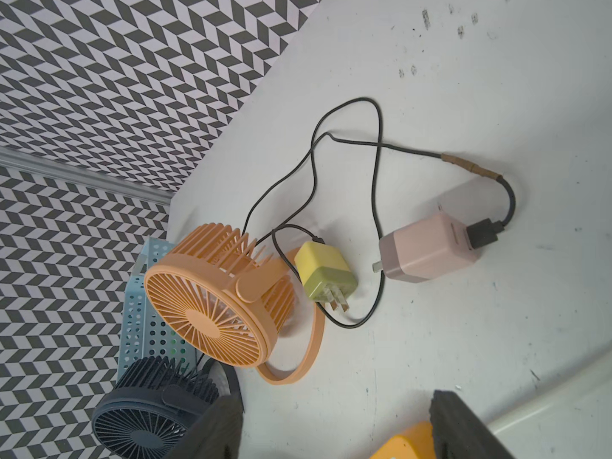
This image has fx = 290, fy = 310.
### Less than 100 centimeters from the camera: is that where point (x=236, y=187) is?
yep

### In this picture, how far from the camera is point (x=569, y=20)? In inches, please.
approx. 6.3 inches

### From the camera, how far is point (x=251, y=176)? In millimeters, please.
approx. 421 millimeters

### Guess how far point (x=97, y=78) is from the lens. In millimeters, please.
approx. 490 millimeters

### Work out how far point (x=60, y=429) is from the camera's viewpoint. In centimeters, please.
approx. 58.8 centimeters

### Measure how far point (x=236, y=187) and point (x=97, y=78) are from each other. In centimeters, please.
approx. 30.4 centimeters

